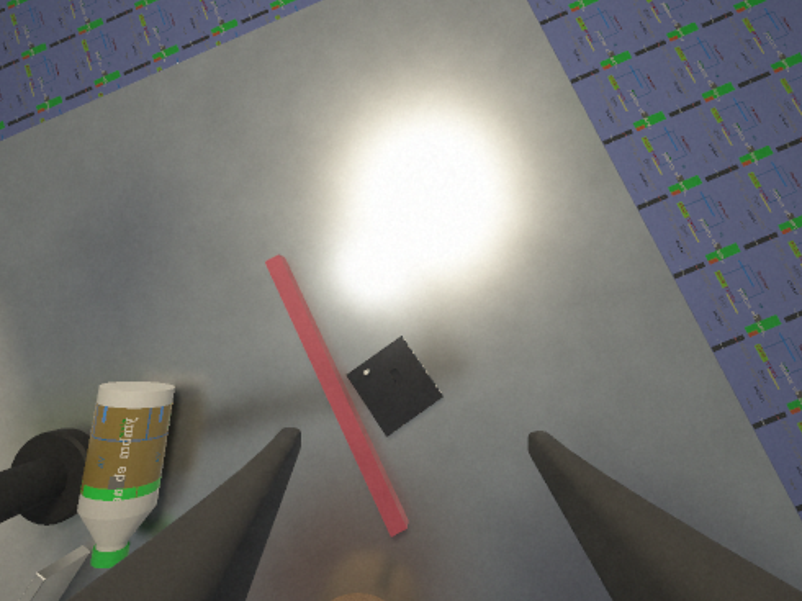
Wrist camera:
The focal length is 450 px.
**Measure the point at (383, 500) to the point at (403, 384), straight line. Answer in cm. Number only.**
11

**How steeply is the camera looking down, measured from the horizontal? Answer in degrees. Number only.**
84

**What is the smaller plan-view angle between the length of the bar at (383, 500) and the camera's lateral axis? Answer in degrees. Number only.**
63

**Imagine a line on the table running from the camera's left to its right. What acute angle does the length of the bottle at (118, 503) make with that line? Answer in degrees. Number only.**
85

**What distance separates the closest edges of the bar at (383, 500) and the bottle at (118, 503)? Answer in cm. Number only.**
13

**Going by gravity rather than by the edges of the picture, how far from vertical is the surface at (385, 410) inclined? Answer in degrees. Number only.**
90

